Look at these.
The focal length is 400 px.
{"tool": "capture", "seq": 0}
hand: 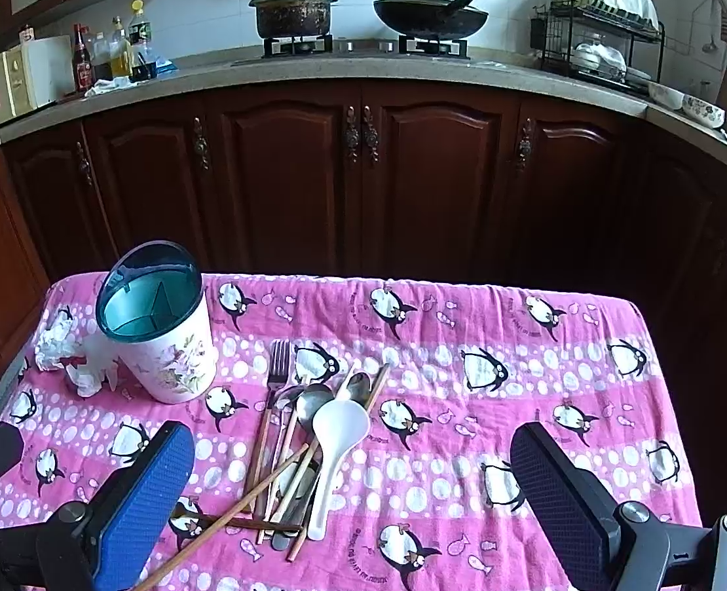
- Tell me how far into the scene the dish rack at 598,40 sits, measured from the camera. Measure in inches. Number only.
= 42.2
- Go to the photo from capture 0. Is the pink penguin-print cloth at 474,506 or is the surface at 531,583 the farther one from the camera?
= pink penguin-print cloth at 474,506
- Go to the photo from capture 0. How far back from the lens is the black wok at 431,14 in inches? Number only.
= 34.9
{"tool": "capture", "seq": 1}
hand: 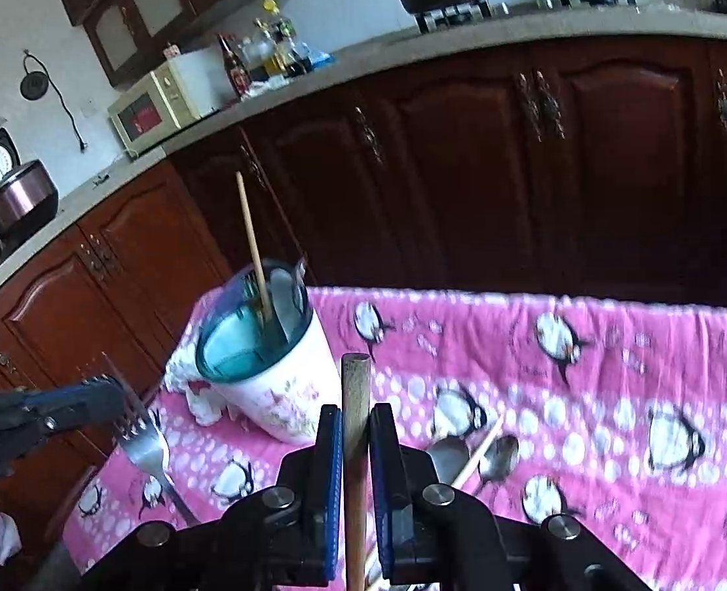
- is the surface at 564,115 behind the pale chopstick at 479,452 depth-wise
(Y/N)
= Y
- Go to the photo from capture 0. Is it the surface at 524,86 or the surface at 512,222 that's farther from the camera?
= surface at 512,222
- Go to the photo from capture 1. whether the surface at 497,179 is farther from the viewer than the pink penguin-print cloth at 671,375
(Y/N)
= Y
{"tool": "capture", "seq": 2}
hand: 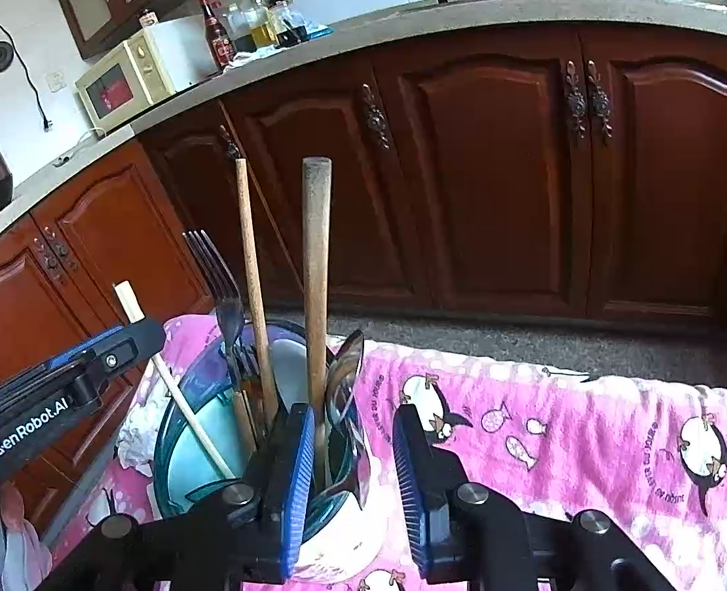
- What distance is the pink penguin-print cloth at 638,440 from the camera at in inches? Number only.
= 7.4
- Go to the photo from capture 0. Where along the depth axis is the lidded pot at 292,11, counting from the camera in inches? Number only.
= 35.2
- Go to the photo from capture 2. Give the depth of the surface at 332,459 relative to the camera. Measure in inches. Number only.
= 6.8
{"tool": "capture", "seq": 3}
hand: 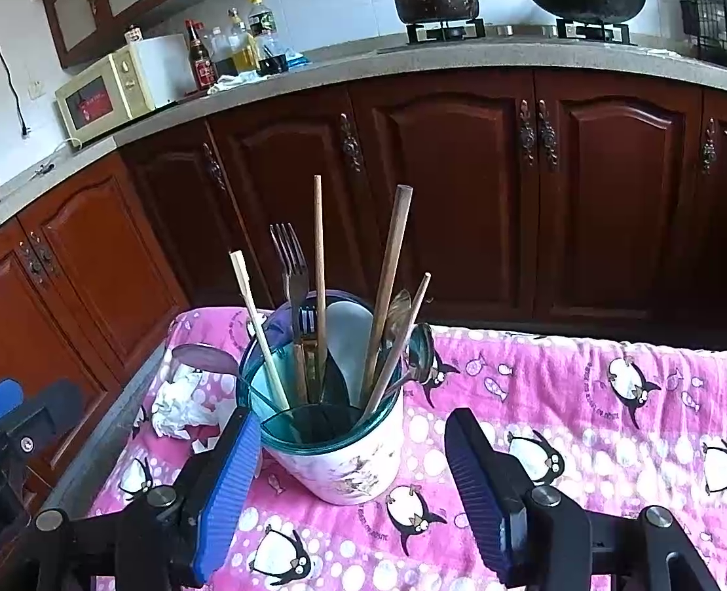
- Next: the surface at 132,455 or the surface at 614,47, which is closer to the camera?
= surface at 132,455
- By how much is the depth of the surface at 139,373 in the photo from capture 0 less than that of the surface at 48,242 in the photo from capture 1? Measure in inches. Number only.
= 21.7
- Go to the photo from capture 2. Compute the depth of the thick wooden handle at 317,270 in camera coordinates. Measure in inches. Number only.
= 5.2
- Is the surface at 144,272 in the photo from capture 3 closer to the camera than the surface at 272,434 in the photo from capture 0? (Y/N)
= N
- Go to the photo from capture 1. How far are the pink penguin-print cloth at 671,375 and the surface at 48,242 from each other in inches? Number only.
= 53.9
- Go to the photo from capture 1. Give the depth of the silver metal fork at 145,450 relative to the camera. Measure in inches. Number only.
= 6.7
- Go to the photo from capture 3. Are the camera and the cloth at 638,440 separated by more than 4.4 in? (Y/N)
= Y
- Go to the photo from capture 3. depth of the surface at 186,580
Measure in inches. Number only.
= 2.4
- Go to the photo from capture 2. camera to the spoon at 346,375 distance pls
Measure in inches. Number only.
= 6.1
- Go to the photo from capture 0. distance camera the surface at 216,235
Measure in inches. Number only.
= 44.7
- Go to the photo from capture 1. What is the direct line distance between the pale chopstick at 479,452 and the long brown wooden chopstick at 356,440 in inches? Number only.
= 8.8
